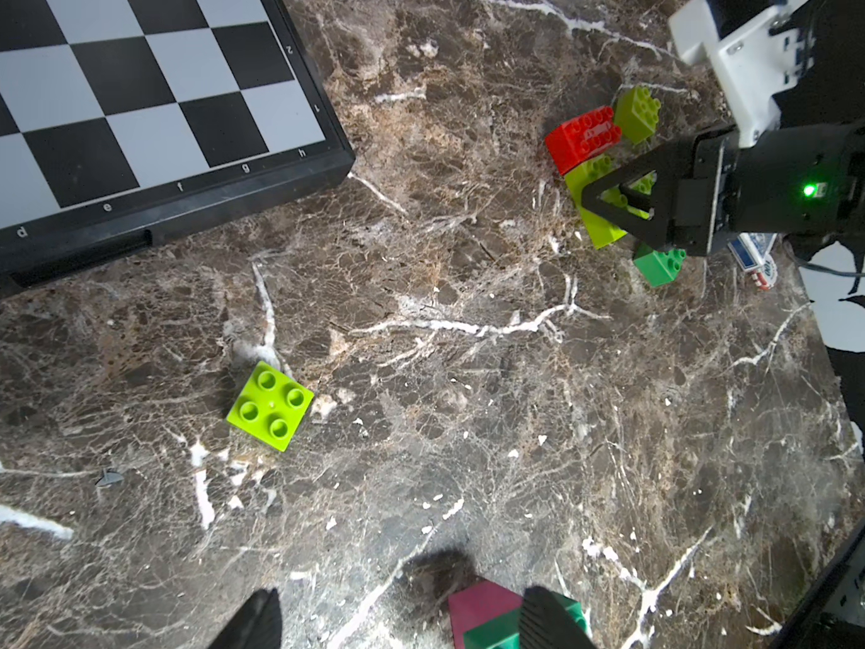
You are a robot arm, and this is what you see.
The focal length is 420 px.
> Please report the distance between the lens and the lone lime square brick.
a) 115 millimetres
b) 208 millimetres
b)
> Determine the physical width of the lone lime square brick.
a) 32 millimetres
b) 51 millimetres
a)
